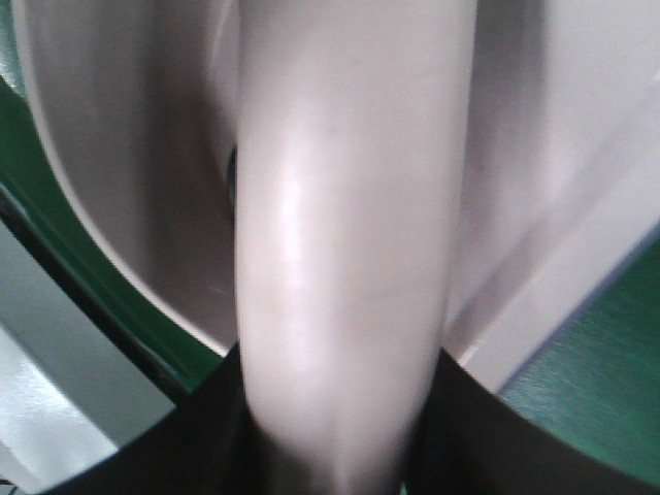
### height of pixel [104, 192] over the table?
7 cm.

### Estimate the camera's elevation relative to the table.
17 cm.

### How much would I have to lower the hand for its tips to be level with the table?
7 cm.

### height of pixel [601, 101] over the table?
0 cm.

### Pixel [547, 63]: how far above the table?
0 cm.

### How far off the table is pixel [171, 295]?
6 cm.

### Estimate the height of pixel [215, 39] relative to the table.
2 cm.

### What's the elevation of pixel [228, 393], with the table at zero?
11 cm.

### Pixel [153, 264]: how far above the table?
6 cm.

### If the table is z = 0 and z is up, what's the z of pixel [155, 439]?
12 cm.

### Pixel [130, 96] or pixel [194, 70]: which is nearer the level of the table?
Pixel [194, 70].

